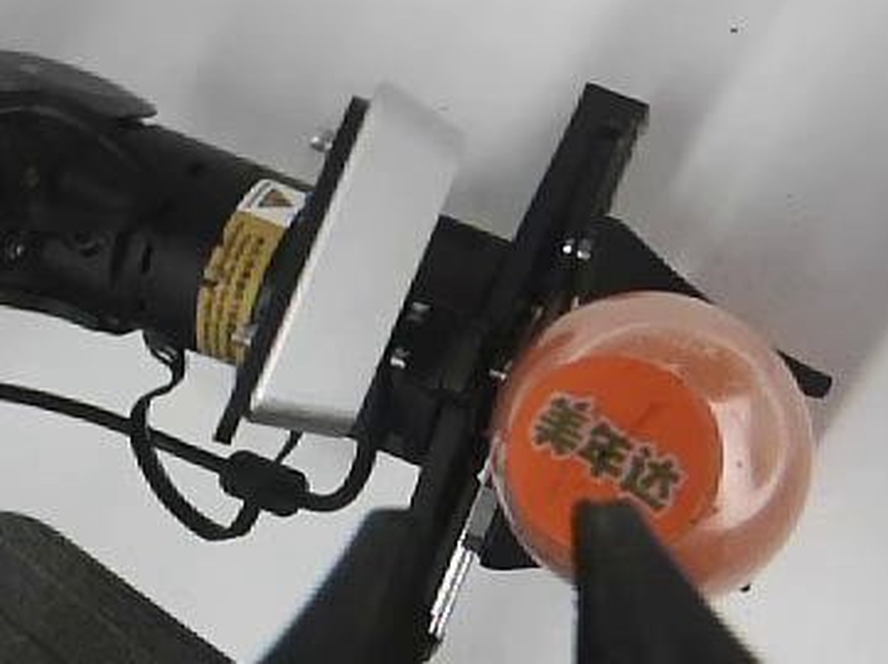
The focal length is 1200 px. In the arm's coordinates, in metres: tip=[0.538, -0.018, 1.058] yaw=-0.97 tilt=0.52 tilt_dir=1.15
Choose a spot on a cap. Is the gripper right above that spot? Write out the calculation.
Cap: at (621, 446)
Going straight down, the gripper lands at: (598, 527)
Gap right in the picture ≈ 0.003 m
Gap up in the picture ≈ 0.011 m
Picture right, in the arm's axes = (cos(yaw), sin(yaw)) = (cos(-0.97), sin(-0.97)) = (0.565, -0.825)
Picture up, in the arm's axes = (-sin(yaw), cos(yaw)) = (0.825, 0.565)
Move = gap right × picture right + gap up × picture up = 0.003 × (0.565, -0.825) + 0.011 × (0.825, 0.565) = (0.011, 0.004) m
Target = tip + move = (0.538, -0.018) + (0.011, 0.004) = (0.549, -0.014) m
Distance to move = √(0.011² + 0.004²) = 0.012 m
Lined up (within 0.02 m)? 0.012 < 0.02, so yes
